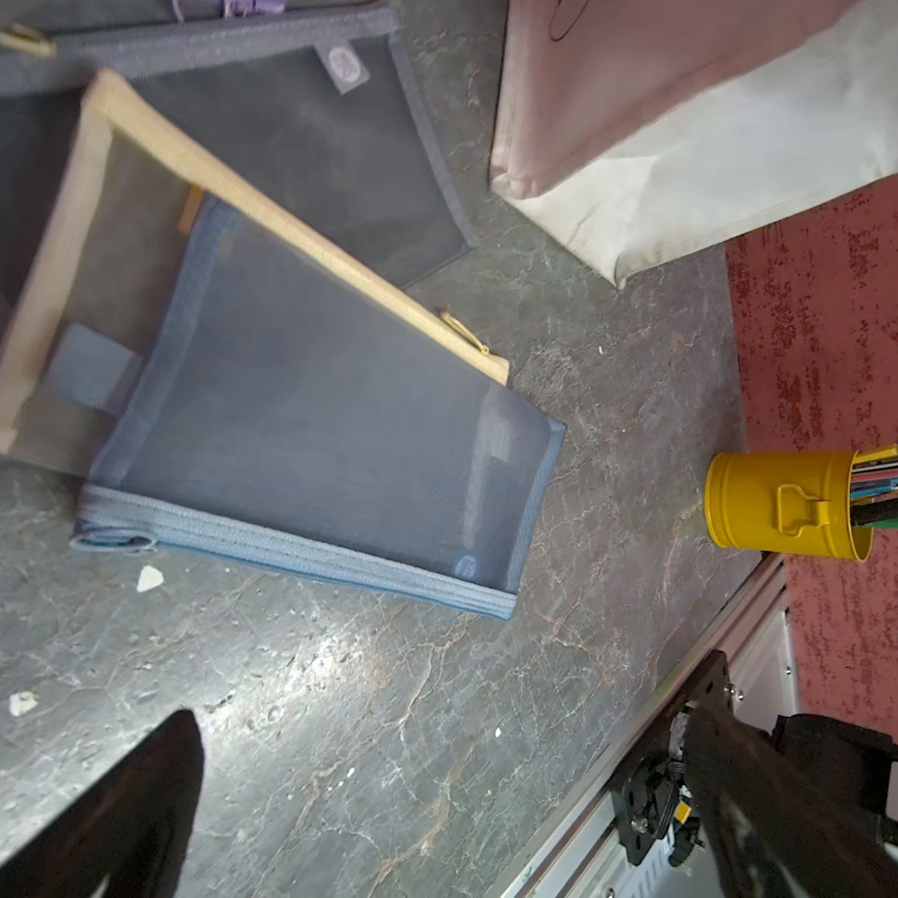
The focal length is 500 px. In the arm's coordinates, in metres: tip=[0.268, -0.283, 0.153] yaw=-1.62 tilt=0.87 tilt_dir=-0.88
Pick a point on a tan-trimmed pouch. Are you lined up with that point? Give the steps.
Tan-trimmed pouch: pixel (98, 257)
Going straight down, the gripper lands at: (212, 600)
Gap right in the picture ≈ -0.044 m
Gap up in the picture ≈ 0.116 m
Picture right, in the arm's axes = (cos(yaw), sin(yaw)) = (cos(-1.62), sin(-1.62)) = (-0.049, -0.999)
Picture up, in the arm's axes = (-sin(yaw), cos(yaw)) = (0.999, -0.049)
Move = gap right × picture right + gap up × picture up = -0.044 × (-0.049, -0.999) + 0.116 × (0.999, -0.049) = (0.118, 0.038) m
New position = tip + move = (0.268, -0.283) + (0.118, 0.038) = (0.386, -0.245) m
Length of the move = √(0.118² + 0.038²) = 0.124 m
Lined up (within 0.02 m)? 0.124 ≥ 0.02, so no
